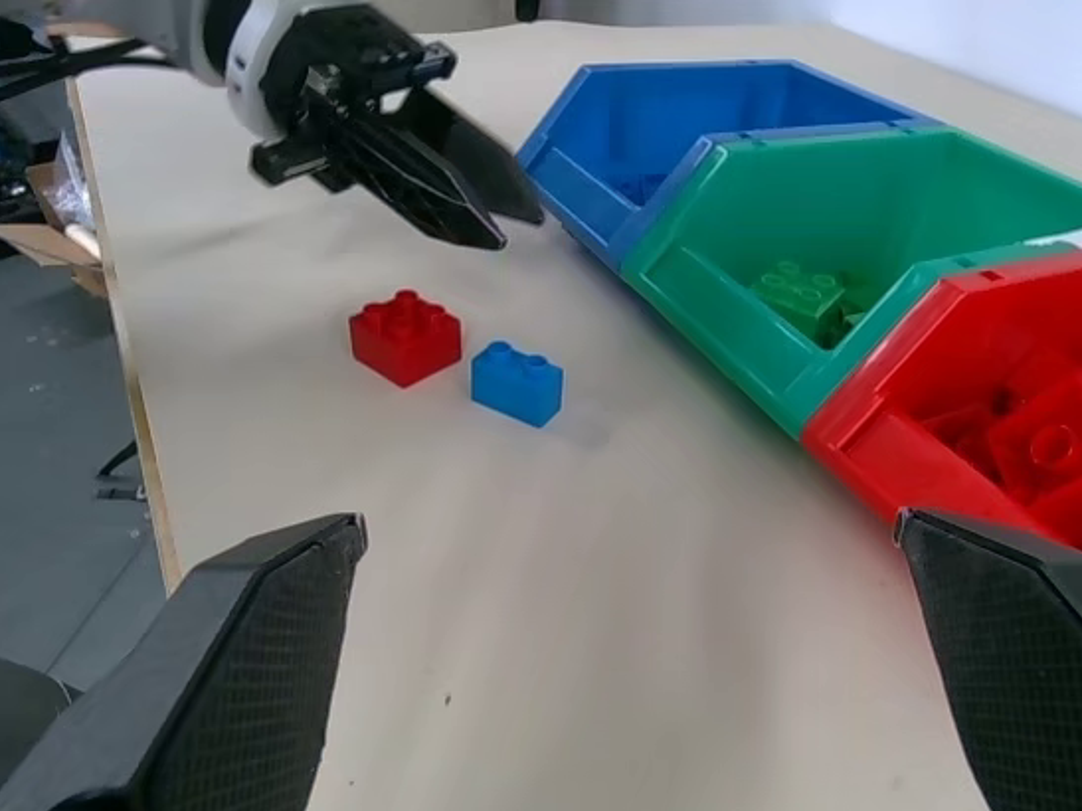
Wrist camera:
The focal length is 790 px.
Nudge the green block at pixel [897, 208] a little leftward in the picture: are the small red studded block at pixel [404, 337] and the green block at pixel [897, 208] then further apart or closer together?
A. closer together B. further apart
A
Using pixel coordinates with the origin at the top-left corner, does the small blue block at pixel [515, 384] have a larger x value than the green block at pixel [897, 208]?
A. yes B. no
B
